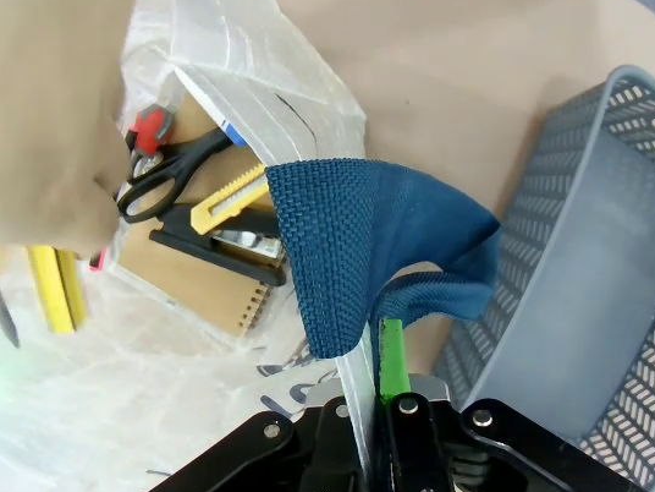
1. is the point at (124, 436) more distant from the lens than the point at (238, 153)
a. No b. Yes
b.
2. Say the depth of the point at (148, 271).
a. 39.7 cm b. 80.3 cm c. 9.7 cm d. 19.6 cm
a.
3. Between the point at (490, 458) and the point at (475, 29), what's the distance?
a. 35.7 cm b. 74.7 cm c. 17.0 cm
a.
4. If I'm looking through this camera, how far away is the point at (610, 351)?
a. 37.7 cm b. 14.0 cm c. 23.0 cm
a.
